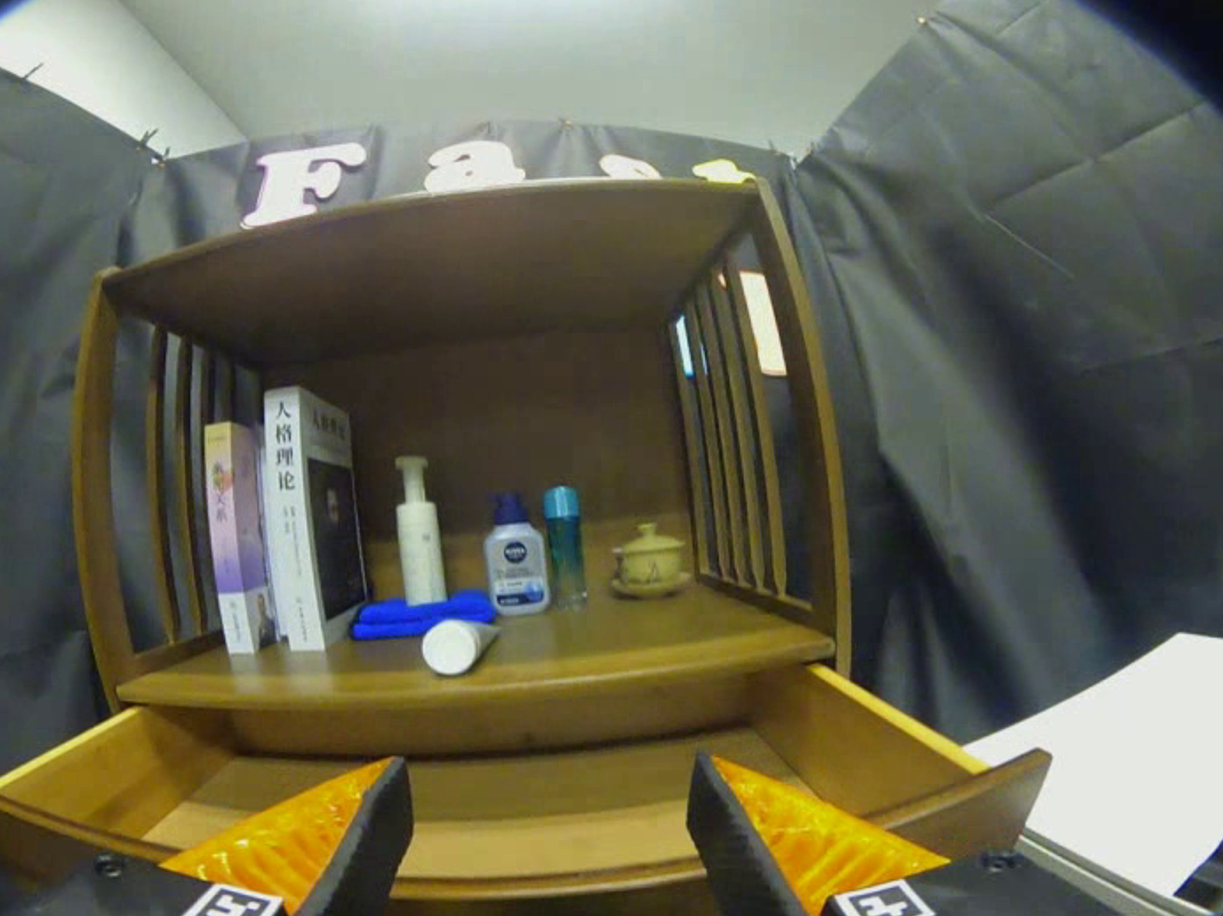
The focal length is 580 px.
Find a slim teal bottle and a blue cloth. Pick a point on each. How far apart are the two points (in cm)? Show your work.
Slim teal bottle: at (564, 518), depth ≈ 59.0 cm
Blue cloth: at (392, 619), depth ≈ 51.5 cm
Gap in the image plane ≈ 19.4 cm
Depth gap = 59.0 − 51.5 = 7.5 cm
Total distance = √(gap in the image plane² + depth gap²) = √(19.4² + 7.5²) = 20.8 cm
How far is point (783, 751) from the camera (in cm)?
38.9
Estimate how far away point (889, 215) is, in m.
1.06
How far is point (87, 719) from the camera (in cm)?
64.9
